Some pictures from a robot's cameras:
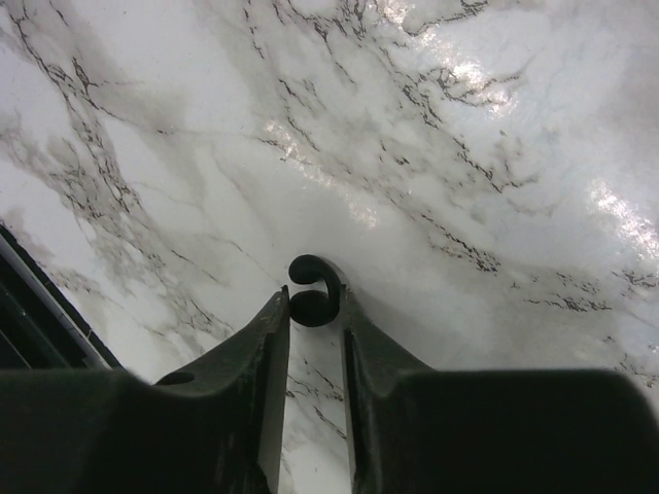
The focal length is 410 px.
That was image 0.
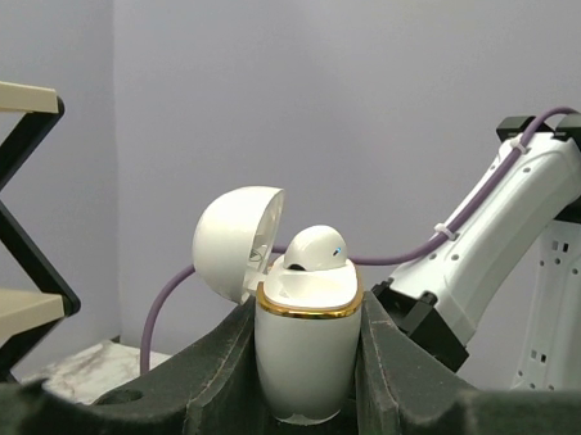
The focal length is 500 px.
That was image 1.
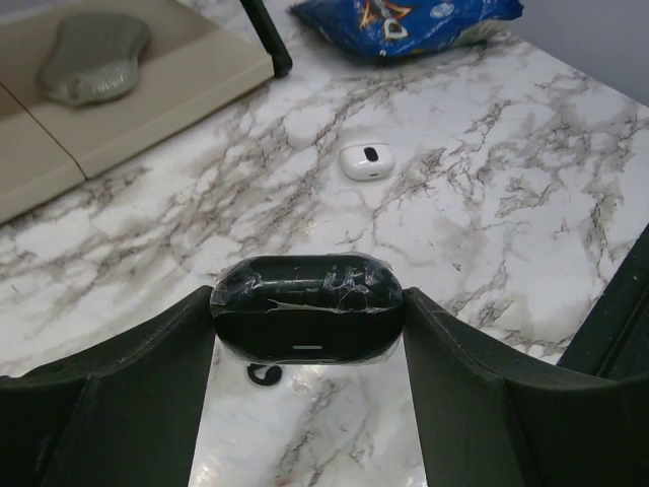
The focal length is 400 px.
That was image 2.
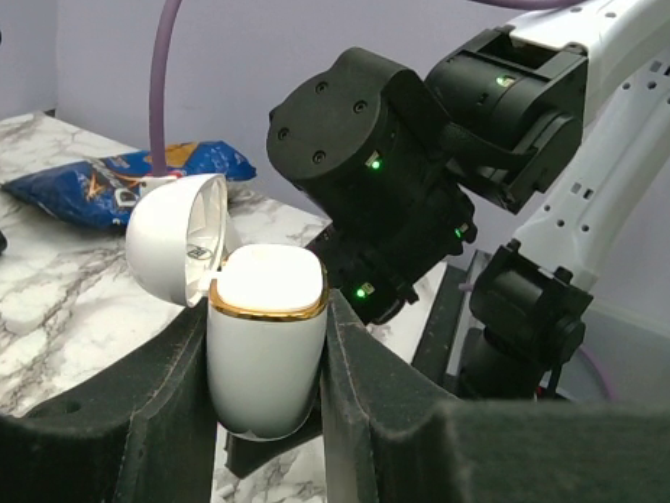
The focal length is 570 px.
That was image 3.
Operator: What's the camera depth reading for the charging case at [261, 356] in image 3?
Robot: The depth is 4.0 in.
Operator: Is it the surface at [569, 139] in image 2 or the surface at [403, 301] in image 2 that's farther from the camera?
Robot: The surface at [569, 139] in image 2 is more distant.
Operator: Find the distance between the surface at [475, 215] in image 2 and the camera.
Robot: Approximately 15.4 in.
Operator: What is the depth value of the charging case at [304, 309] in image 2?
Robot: That's 5.1 in.
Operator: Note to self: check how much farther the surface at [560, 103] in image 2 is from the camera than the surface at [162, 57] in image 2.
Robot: Close to 3.3 in.
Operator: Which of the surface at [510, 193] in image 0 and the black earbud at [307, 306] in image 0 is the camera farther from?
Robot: The more distant is the black earbud at [307, 306] in image 0.
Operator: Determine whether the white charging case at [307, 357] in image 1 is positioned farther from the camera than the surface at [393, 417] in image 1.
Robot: yep
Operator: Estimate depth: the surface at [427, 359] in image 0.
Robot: It's 6.0 in away.
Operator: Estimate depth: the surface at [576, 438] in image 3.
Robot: I'd estimate 1.4 in.
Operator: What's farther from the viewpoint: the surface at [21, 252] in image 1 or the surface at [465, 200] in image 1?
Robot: The surface at [21, 252] in image 1 is further.
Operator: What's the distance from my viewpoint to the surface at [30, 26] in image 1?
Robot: Approximately 32.8 in.
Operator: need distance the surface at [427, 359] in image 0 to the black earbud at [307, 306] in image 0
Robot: 2.0 in
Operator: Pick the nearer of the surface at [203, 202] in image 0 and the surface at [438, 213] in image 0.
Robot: The surface at [438, 213] in image 0 is closer to the camera.
